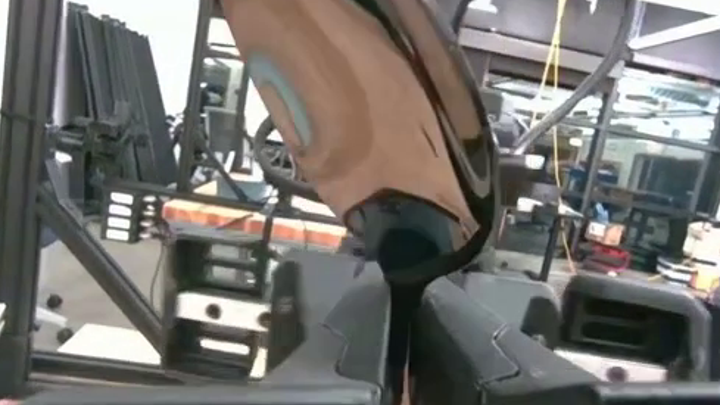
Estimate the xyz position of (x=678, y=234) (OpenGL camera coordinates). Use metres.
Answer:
(3.202, -0.326, -4.757)

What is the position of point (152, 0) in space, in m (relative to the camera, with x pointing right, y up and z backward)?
(-1.467, 1.427, -3.382)

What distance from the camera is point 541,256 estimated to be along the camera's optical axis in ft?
15.656

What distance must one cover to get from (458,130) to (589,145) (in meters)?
5.143

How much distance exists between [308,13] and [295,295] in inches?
3.91

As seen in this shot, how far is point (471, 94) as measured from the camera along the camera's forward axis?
73 millimetres

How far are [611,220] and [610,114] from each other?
1054mm

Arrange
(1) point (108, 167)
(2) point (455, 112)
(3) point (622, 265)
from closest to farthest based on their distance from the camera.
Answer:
1. (2) point (455, 112)
2. (1) point (108, 167)
3. (3) point (622, 265)

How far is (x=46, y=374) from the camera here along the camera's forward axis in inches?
21.05

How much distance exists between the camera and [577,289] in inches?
6.52

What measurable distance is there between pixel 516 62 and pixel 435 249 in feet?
14.954

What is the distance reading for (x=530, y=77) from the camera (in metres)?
4.263

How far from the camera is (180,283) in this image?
0.603ft

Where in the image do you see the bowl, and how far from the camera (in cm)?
(396,248), 9.2 cm

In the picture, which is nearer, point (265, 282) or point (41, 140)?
point (265, 282)

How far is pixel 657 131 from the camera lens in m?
4.642

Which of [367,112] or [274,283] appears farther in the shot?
[274,283]

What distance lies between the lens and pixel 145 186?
160.7cm
